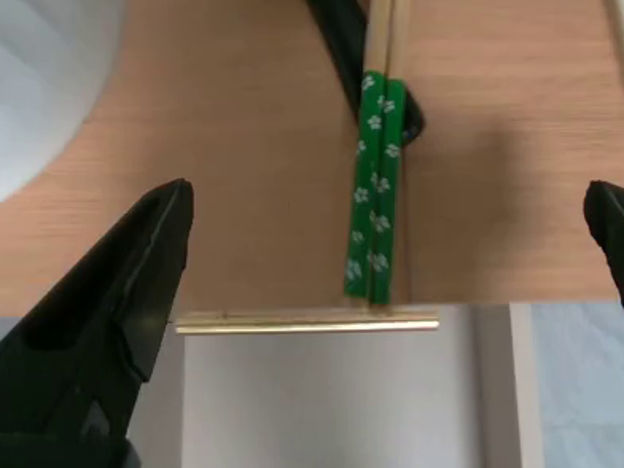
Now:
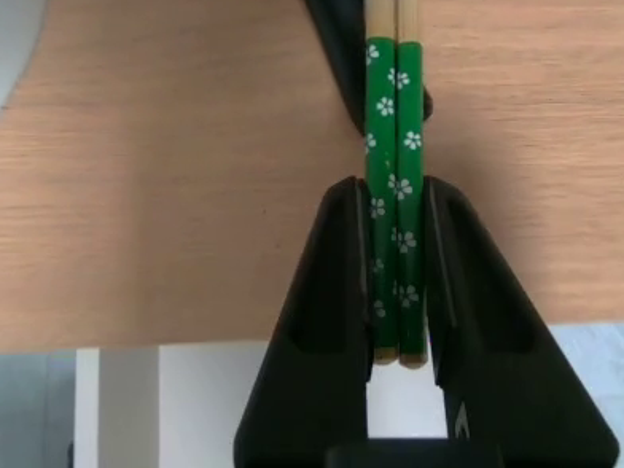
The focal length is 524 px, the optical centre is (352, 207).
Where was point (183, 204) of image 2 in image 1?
[224, 200]
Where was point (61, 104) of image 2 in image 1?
[128, 119]
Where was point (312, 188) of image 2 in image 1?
[328, 188]
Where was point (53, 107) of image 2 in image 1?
[121, 122]
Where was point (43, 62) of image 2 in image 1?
[115, 87]
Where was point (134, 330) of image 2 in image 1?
[182, 300]
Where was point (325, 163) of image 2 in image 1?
[339, 167]
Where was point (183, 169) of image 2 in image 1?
[224, 172]
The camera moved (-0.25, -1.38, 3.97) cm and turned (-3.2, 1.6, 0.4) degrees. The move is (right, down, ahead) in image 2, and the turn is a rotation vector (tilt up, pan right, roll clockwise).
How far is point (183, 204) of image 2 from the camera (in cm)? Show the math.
In image 1: (224, 200)
Lens distortion: small
With the camera's turn undone = (224, 200) rotated by (3.2, -1.6, -0.4) degrees = (208, 171)
Parallax in y = 171 − 204 = -33 px
Pixels from centre = 171 − 207 = -36 px
Depth = (focal length × move down − pixels from centre × move ahead) ÷ parallax = (524 × (-1.38) − (-36) × 3.97) ÷ (-33) = (-723.12 − (-142.92)) ÷ (-33) = -580.2 ÷ (-33) = 17.6 cm
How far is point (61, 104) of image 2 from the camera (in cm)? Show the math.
In image 1: (128, 119)
Lens distortion: small
With the camera's turn undone = (128, 119) rotated by (3.2, -1.6, -0.4) degrees = (107, 89)
Parallax in x = 107 − 61 = 46 px
Pixels from centre = 107 − 352 = -245 px
Depth = (focal length × move right − pixels from centre × move ahead) ÷ parallax = (524 × (-0.25) − (-245) × 3.97) ÷ 46 = (-131 − (-972.65)) ÷ 46 = 841.65 ÷ 46 = 18.3 cm
